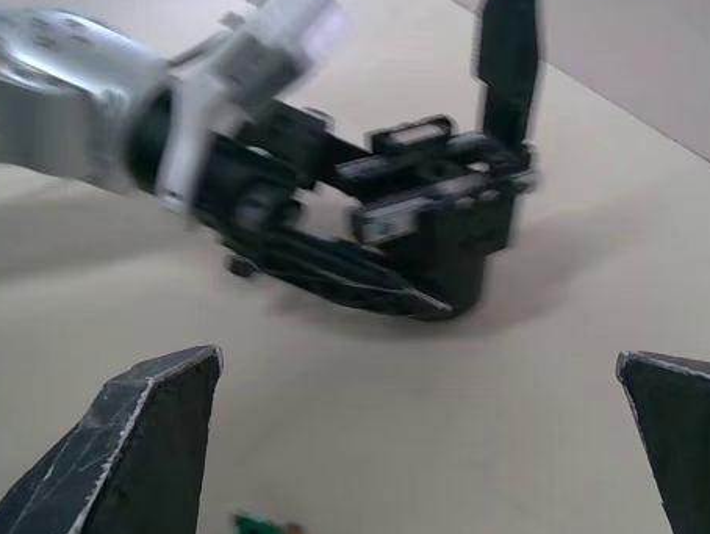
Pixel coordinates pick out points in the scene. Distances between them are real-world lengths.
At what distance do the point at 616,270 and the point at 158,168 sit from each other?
0.194 metres

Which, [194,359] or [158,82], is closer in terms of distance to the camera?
[194,359]

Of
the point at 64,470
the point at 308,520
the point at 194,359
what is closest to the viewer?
the point at 64,470

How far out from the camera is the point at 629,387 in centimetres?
9.6

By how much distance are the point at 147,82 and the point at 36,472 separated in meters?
0.205

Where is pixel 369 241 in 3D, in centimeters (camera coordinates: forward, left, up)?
(21.6, -0.5, 0.9)

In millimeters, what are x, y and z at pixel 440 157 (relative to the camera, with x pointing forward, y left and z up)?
(236, -33, 42)

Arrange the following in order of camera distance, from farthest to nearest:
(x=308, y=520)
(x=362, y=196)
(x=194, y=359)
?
(x=362, y=196) → (x=308, y=520) → (x=194, y=359)

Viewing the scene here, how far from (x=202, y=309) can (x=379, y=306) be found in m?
0.079

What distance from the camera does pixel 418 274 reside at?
0.233 metres

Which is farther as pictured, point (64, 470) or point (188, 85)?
point (188, 85)

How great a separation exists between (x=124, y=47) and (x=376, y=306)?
0.461 feet

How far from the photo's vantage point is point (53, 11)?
0.247 m

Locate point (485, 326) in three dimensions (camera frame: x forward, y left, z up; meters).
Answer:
(0.244, -0.053, -0.024)

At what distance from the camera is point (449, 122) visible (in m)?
0.243

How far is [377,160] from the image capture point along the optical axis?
0.237m

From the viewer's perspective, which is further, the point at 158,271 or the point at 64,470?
the point at 158,271

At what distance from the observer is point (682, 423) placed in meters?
0.082

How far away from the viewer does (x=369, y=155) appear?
24.6 cm

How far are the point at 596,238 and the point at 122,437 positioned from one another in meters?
0.246

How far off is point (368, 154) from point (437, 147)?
0.092 ft

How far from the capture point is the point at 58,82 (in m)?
0.236

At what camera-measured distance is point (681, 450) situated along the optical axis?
0.083 meters
